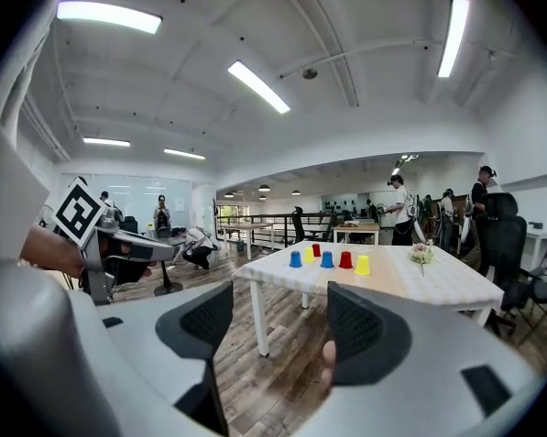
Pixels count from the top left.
- Looking at this photo, is pixel column 238, row 133 or pixel column 190, row 278 farther from where the picture was taken? Reply in plain English.
- Pixel column 238, row 133 is more distant.
- Pixel column 190, row 278 is how far from pixel column 245, row 174? I need it in meters. Reply in plain English.
- Somewhere around 3.42m.
- how far is it pixel column 300, row 295 to pixel column 367, row 172
I need it in meters. Reply in plain English.
- My estimate is 5.06m.
- Quick one: depth of pixel column 239, row 130? I need it in meters. Reply in plain English.
- I'd estimate 3.79m.
- Measured from the camera, is pixel column 202, row 119 farther than pixel column 245, row 174? Return a boolean.
- false
- Please estimate how far pixel column 239, row 130 lies from pixel column 238, row 133. I need it in meters. Reply in plain English.
- ~0.15m
